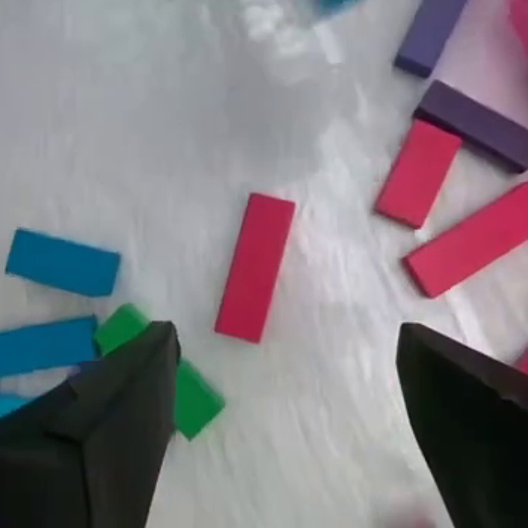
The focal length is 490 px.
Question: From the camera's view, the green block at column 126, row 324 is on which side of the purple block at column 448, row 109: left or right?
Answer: left

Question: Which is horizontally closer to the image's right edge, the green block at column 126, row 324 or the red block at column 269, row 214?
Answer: the red block

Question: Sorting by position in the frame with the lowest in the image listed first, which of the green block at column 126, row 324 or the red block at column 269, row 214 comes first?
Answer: the green block

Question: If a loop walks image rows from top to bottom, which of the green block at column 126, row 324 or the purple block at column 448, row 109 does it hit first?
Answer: the purple block

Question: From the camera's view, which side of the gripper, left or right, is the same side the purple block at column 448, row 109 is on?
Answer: right

